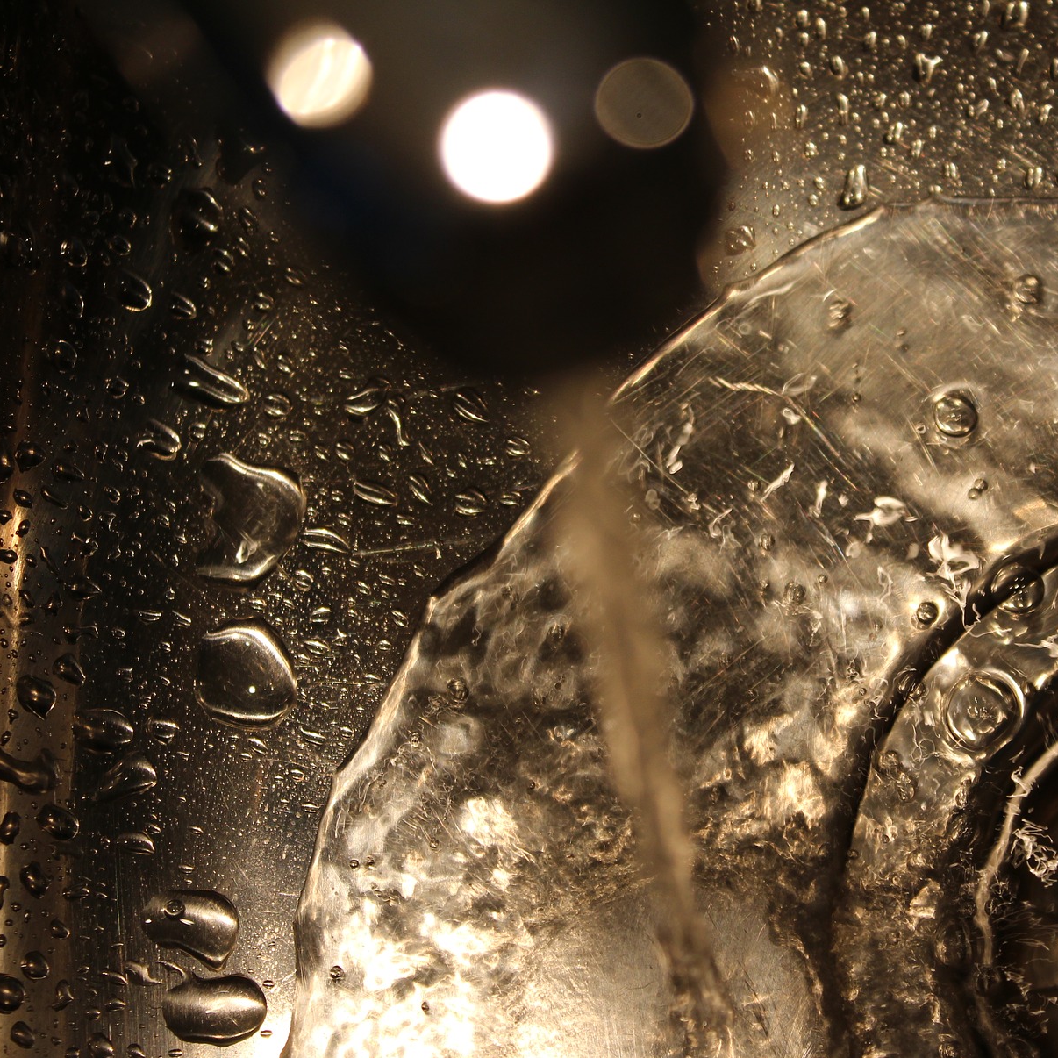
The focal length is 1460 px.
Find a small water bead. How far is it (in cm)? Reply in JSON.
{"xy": [248, 519], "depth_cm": 17.8}
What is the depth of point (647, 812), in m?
0.167
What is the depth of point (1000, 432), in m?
0.166
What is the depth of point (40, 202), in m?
0.176
